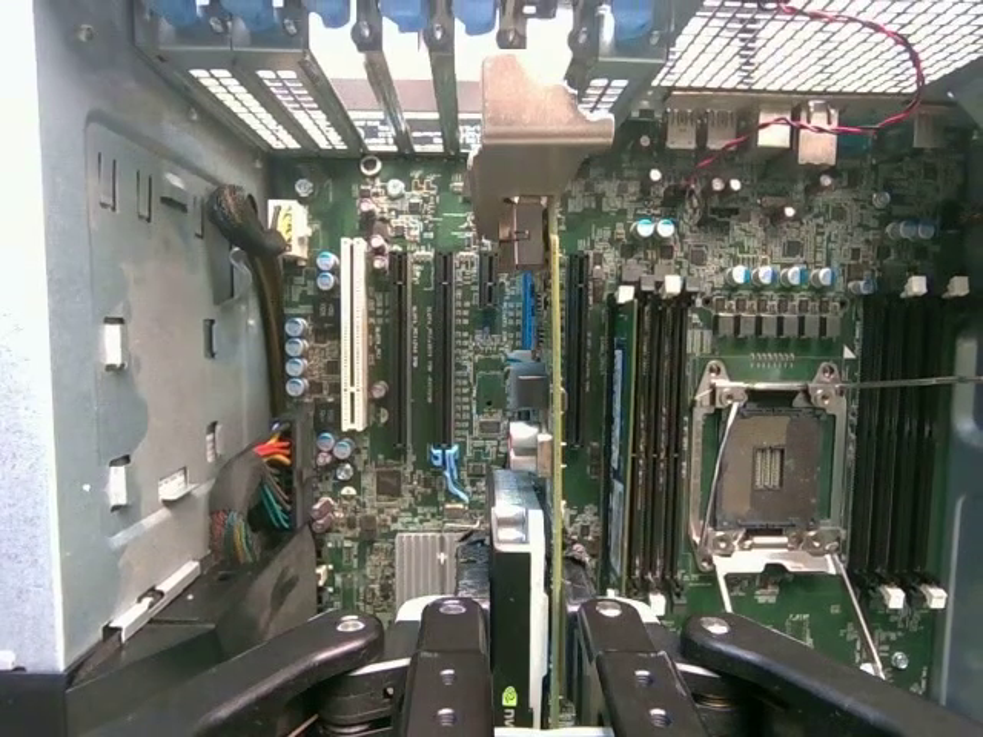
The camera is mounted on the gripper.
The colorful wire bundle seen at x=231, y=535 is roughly 15mm across.
